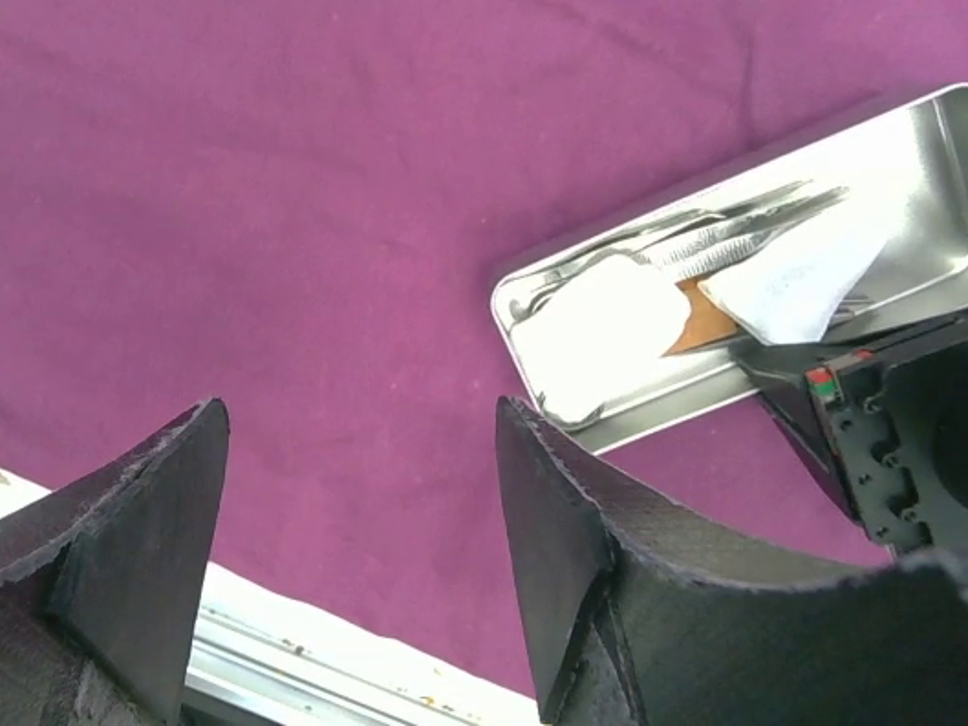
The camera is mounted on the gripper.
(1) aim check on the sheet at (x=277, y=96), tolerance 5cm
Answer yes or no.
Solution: no
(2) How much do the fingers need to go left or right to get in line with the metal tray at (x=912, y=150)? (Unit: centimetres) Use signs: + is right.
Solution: 22.7
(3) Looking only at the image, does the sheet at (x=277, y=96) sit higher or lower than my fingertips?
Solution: higher
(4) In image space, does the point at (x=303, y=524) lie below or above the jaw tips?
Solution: below
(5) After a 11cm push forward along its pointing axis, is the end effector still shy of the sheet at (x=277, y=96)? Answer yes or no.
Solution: yes
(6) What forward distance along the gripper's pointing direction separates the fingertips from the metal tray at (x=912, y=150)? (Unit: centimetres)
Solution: 16.4
